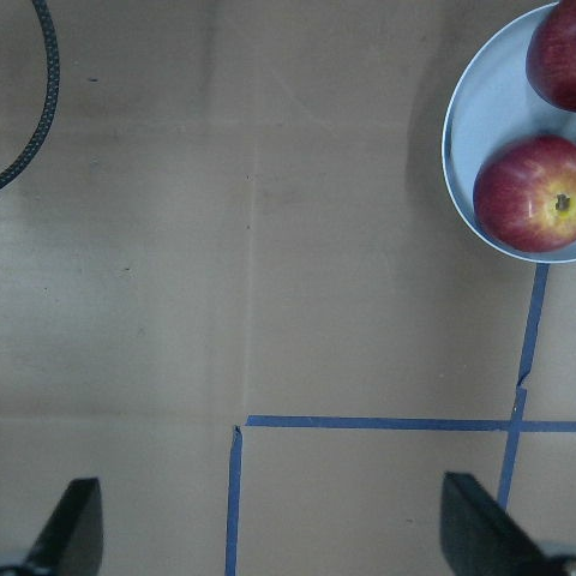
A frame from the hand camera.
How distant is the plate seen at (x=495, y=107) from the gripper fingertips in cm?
about 35.9cm
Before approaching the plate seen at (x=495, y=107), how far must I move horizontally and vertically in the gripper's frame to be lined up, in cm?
right 18.0cm, up 16.4cm
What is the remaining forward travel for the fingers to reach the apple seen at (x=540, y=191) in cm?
about 21.1cm
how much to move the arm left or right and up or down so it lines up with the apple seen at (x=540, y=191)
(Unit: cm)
right 18.8cm, up 10.0cm
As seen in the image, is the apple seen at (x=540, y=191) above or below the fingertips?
above
